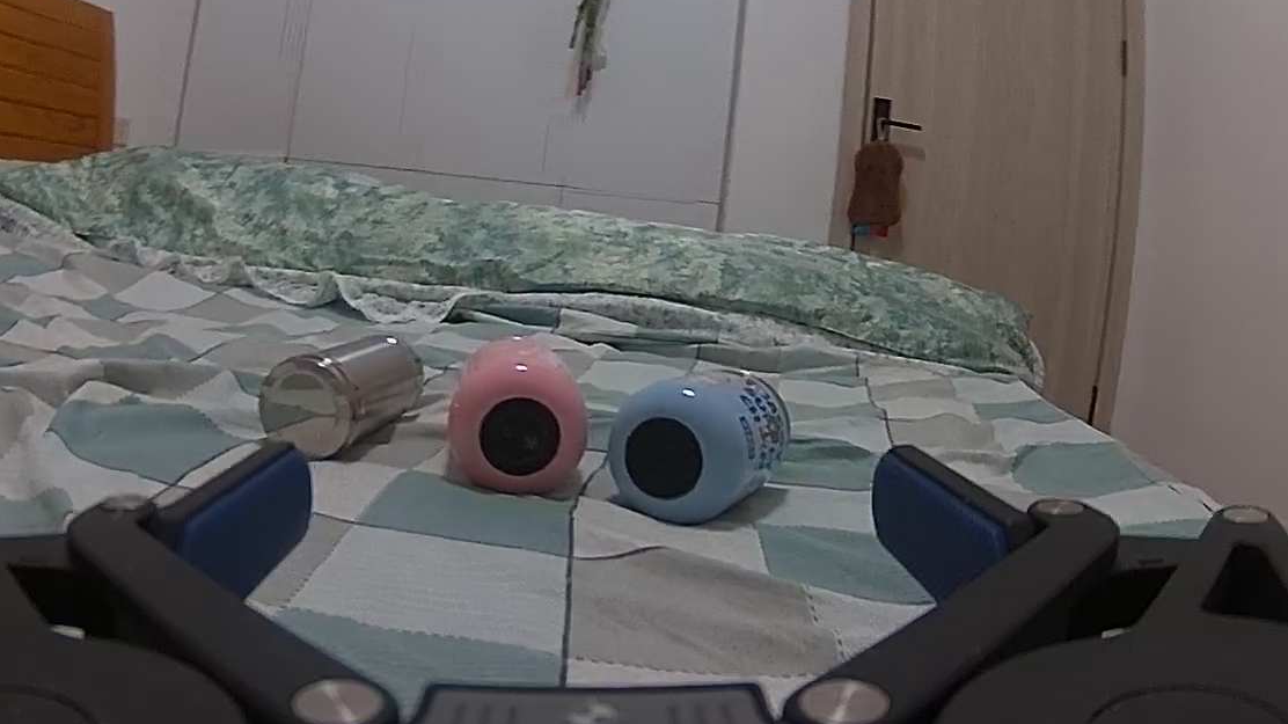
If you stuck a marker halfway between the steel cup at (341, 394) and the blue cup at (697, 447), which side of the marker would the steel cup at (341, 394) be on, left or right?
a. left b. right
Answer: a
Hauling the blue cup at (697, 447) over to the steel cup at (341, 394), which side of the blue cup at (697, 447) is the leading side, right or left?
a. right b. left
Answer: b
